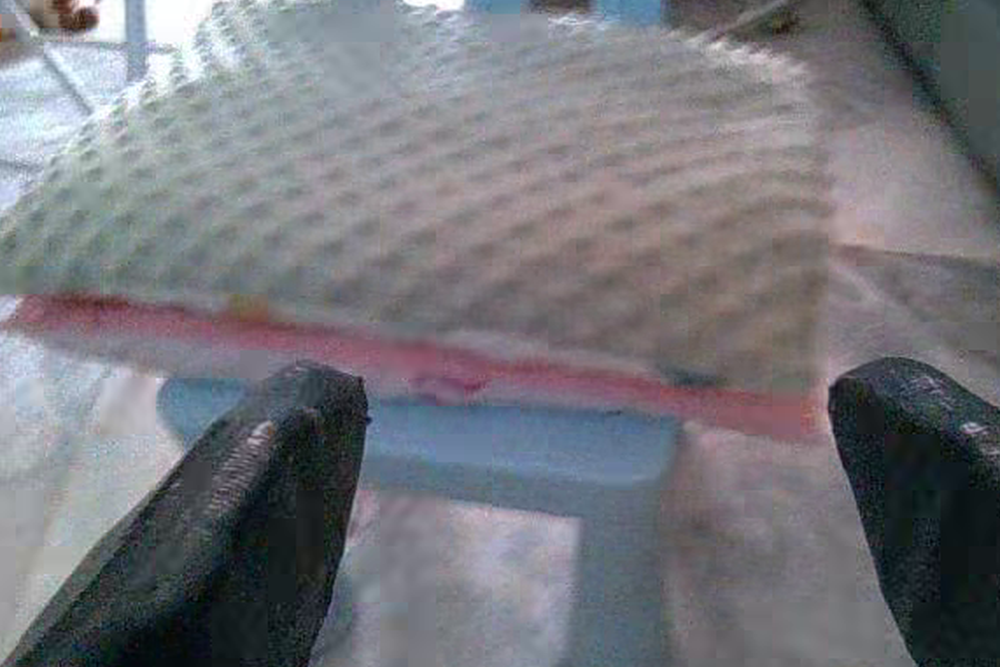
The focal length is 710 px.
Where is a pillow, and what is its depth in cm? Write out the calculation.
Position in the image: (443, 174)
Opposite edges: (86, 129), (828, 223)
Size in the image = √((828 - 86)² + (223 - 129)²) = 748 px
True size ≈ 35.9 cm
Depth = focal length × true size / size in the image = 710 × 35.9 / 748 = 34.1 cm
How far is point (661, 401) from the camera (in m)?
0.327
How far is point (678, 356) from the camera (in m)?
0.293
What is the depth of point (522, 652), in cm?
58.1
